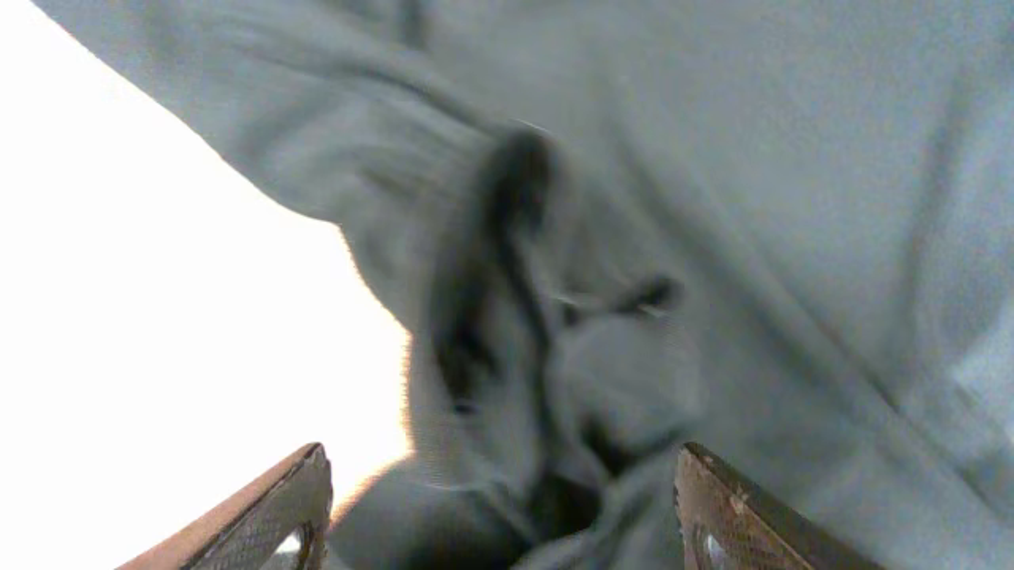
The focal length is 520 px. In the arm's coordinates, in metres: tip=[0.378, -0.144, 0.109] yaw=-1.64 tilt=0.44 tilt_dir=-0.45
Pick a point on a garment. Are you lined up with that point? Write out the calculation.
Garment: at (777, 133)
Going straight down, the gripper lands at: (454, 354)
Gap right in the picture ≈ 0.147 m
Gap up in the picture ≈ 0.098 m
Picture right, in the arm's axes = (cos(yaw), sin(yaw)) = (cos(-1.64), sin(-1.64)) = (-0.069, -0.998)
Picture up, in the arm's axes = (-sin(yaw), cos(yaw)) = (0.998, -0.069)
Move = gap right × picture right + gap up × picture up = 0.147 × (-0.069, -0.998) + 0.098 × (0.998, -0.069) = (0.088, -0.153) m
New position = tip + move = (0.378, -0.144) + (0.088, -0.153) = (0.466, -0.297) m
Distance to move = √(0.088² + (-0.153)²) = 0.177 m
Lined up (within 0.02 m)? 0.177 ≥ 0.02, so no
